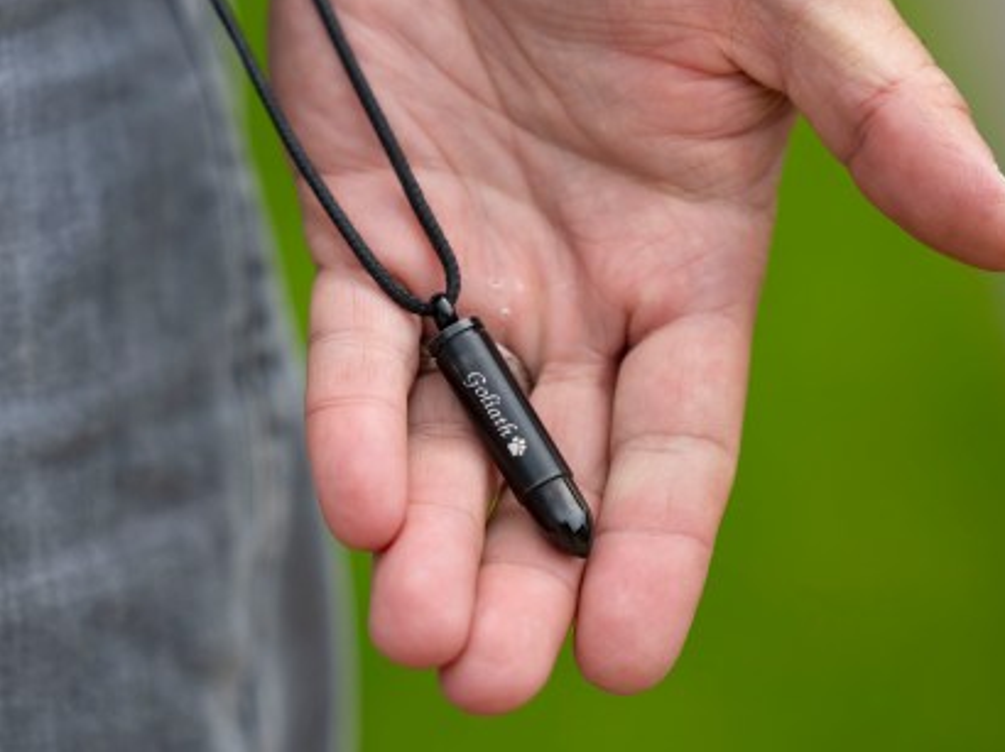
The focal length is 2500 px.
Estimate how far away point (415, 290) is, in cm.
41.9
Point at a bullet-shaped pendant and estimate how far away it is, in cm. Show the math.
Position in the image: (513, 434)
Edges: (449, 324), (587, 554)
Size in the image = √((587 - 449)² + (554 - 324)²) = 268 px
True size ≈ 4.2 cm
Depth = focal length · true size / size in the image = 2500 · 4.2 / 268 = 39.2 cm
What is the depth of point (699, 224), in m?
0.413
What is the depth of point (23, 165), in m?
0.418
